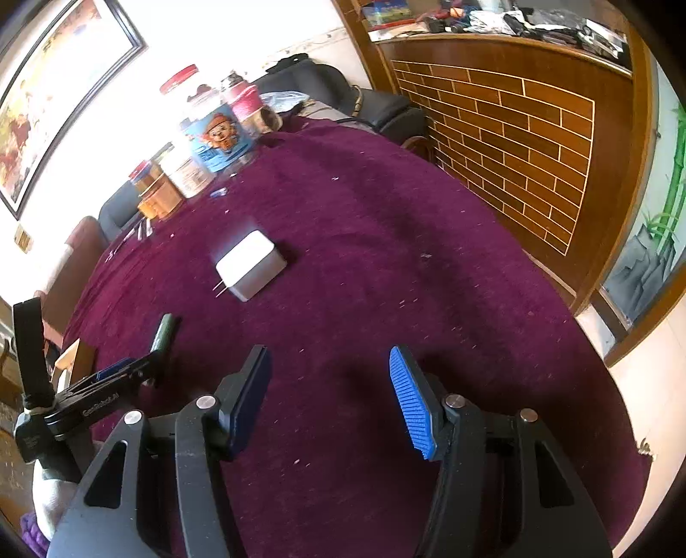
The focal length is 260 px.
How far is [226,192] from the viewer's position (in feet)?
1.293

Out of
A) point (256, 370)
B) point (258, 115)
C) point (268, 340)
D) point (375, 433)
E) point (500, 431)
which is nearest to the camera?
point (500, 431)

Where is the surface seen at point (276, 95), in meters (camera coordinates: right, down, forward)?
(-0.271, -0.937, 1.072)

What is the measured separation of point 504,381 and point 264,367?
0.114m

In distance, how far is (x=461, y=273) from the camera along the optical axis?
0.147 m

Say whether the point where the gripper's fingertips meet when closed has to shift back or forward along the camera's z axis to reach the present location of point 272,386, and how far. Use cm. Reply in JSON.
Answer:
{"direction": "forward", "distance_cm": 3.2}

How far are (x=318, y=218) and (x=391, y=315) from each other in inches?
5.13

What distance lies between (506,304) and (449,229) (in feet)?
0.224

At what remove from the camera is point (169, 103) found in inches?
12.66

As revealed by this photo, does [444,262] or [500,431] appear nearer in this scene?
[500,431]

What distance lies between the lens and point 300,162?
1.105ft

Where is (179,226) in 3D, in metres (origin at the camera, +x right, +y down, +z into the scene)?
(-0.268, -0.098, 0.409)

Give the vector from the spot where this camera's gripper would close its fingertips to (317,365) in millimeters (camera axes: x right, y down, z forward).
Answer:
(-9, 16, 29)

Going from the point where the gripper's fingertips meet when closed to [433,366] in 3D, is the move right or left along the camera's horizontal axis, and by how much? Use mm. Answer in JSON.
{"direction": "right", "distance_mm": 54}

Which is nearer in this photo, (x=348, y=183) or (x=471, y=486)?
(x=471, y=486)

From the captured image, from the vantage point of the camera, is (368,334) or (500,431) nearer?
(500,431)

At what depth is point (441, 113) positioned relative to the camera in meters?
0.793

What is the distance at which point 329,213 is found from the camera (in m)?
0.246

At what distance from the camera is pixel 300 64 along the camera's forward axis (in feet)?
3.700

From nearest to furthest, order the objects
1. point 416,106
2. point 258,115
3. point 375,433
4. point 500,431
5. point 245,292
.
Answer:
point 500,431 < point 375,433 < point 245,292 < point 258,115 < point 416,106

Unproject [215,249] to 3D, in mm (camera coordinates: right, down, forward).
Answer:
(-138, -39, 296)

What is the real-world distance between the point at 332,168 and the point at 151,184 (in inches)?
15.56

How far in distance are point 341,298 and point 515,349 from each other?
4.60 inches

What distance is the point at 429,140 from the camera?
998 millimetres

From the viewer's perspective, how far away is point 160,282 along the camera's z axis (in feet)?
1.039

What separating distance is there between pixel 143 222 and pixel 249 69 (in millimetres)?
1295

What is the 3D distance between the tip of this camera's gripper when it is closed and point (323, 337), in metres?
0.041
